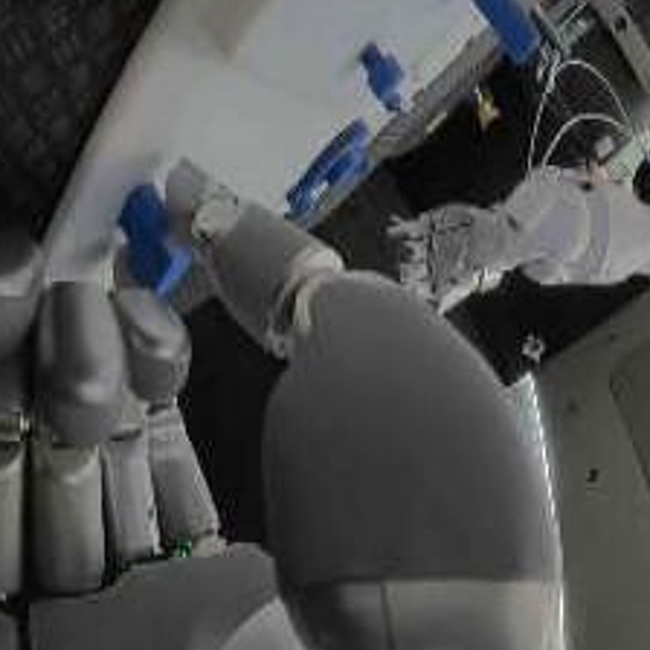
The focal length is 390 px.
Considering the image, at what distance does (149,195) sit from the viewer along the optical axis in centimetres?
10.9

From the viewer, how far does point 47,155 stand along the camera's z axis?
0.074 meters

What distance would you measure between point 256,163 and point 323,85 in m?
0.069

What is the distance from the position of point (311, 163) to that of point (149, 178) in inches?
7.27

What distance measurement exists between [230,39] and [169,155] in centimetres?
5.1

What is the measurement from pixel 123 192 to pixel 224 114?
0.039 m

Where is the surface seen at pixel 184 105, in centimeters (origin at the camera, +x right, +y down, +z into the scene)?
(-3.7, -4.9, 9.6)

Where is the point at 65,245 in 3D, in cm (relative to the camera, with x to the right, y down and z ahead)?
(-7.8, -2.0, 10.0)

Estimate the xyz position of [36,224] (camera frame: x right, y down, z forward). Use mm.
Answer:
(-80, -23, 88)

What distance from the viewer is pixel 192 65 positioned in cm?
8.6

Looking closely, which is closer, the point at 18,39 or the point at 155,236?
the point at 18,39

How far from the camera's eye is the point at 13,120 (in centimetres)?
5.7

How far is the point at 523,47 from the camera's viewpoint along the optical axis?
0.143 m

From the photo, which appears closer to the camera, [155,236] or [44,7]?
[44,7]

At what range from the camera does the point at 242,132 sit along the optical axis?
0.140 metres

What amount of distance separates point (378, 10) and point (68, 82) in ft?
0.300

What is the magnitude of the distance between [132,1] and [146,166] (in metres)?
0.049

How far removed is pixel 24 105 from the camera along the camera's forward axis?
5.8cm

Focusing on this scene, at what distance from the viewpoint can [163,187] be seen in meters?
0.123

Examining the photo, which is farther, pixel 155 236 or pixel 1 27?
pixel 155 236

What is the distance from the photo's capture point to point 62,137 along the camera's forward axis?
0.074 meters
